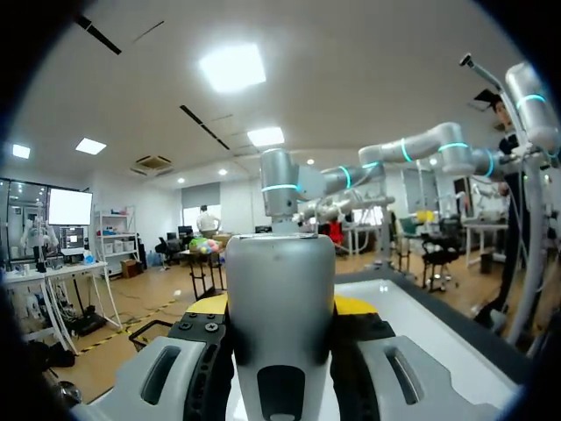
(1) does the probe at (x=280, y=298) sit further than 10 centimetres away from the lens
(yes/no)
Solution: No
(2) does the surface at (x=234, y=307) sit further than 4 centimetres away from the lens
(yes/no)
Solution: Yes
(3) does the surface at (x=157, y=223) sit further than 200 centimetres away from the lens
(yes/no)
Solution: Yes
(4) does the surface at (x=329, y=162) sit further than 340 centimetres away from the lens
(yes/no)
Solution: Yes
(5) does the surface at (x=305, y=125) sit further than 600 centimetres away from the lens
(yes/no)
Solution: No
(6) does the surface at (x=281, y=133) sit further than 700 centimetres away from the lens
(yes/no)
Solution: No
